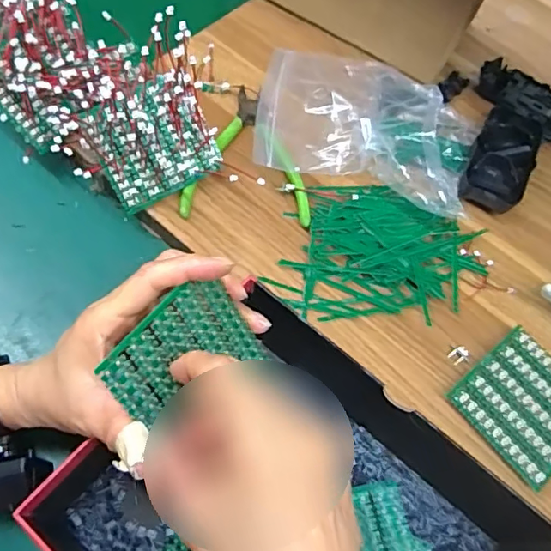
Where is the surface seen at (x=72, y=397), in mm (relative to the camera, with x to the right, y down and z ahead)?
(-107, 64, 276)

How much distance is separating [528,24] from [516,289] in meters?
0.35

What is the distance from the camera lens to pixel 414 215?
1.464ft

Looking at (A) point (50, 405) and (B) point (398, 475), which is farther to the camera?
(B) point (398, 475)

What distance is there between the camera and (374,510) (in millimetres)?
331

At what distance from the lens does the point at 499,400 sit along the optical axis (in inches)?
15.10

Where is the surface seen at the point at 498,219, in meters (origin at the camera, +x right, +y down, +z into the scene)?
(0.191, -0.049, 0.469)

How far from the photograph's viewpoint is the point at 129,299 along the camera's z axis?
27.8 cm

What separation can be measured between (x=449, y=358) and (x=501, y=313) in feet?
0.21

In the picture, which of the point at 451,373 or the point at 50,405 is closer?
the point at 50,405

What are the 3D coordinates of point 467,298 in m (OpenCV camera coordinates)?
(0.151, 0.018, 0.430)

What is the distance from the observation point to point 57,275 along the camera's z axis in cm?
42.1

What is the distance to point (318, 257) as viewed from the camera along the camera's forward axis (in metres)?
0.42

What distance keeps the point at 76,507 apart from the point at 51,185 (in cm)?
25.8

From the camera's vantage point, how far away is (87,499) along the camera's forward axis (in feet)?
1.14

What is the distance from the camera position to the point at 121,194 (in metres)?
0.41

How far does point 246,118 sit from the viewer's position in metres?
0.47

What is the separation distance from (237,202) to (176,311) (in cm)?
18.1

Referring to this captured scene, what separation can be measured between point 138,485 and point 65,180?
0.26 metres

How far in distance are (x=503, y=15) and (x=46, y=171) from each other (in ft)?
1.69
